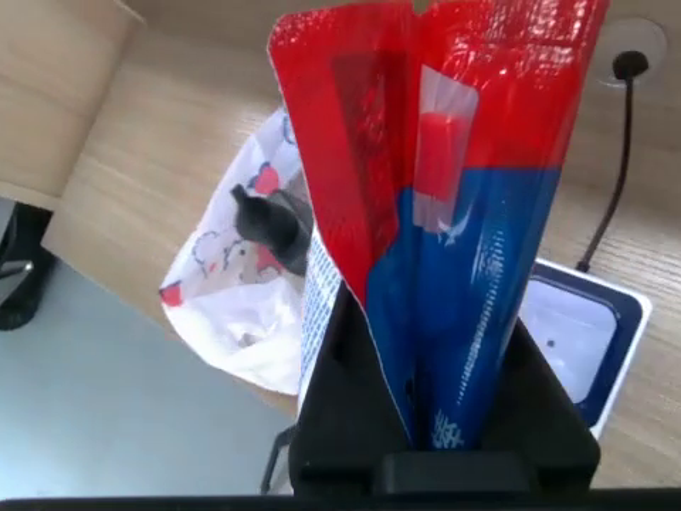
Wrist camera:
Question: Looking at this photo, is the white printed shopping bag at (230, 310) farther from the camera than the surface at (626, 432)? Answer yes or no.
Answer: Yes.

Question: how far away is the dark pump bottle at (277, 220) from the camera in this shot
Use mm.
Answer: 322 millimeters.

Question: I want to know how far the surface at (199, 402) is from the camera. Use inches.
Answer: 55.0 inches.

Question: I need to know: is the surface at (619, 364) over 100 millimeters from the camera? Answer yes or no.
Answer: Yes.

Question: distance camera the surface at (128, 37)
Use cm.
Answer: 63.8 centimeters.

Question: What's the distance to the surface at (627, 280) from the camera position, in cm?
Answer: 32.6 centimeters.

